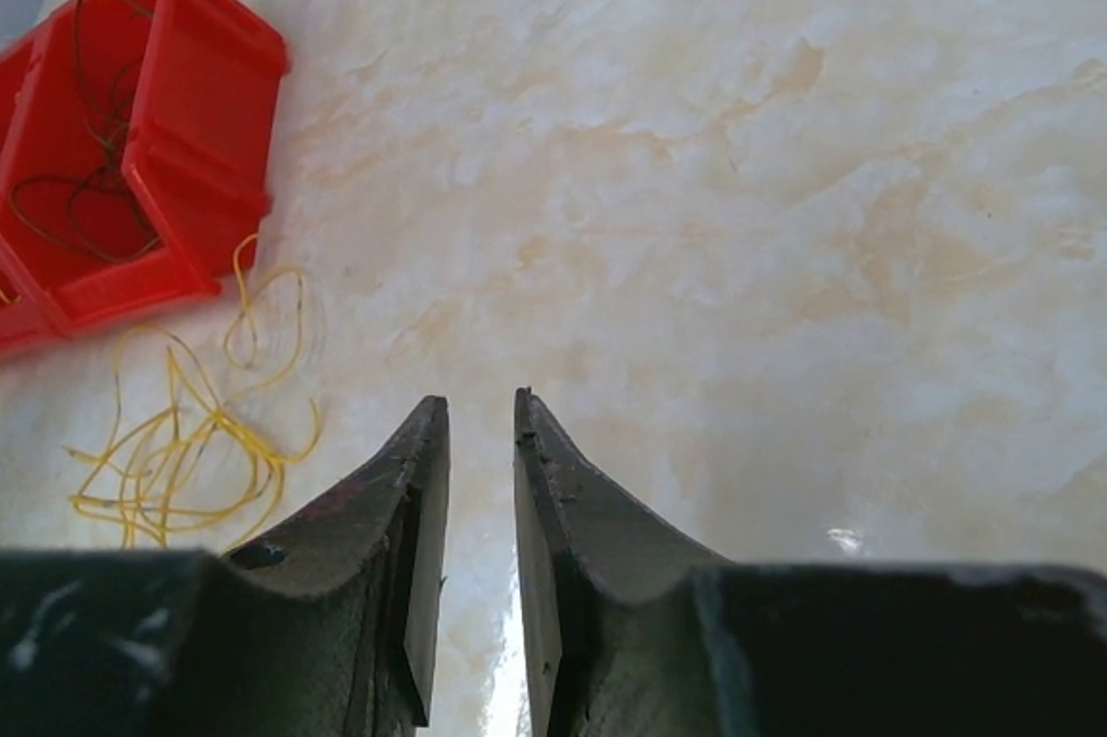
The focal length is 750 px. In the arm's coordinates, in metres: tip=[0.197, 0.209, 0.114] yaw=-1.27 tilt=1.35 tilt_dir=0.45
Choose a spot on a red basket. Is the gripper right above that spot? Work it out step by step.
Red basket: at (208, 62)
Going straight down, the gripper lands at: (671, 498)
Gap right in the image: about -0.194 m
Gap up in the image: about 0.220 m
Image right, in the arm's axes = (cos(yaw), sin(yaw)) = (cos(-1.27), sin(-1.27)) = (0.296, -0.955)
Image up, in the arm's axes = (-sin(yaw), cos(yaw)) = (0.955, 0.296)
Move = gap right * image right + gap up * image up = -0.194 * (0.296, -0.955) + 0.220 * (0.955, 0.296) = (0.153, 0.250) m
New position = tip + move = (0.197, 0.209) + (0.153, 0.250) = (0.350, 0.459) m
Distance to move = sqrt(0.153^2 + 0.250^2) = 0.293 m
Lined up (within 0.02 m)? 0.293 >= 0.02, so no
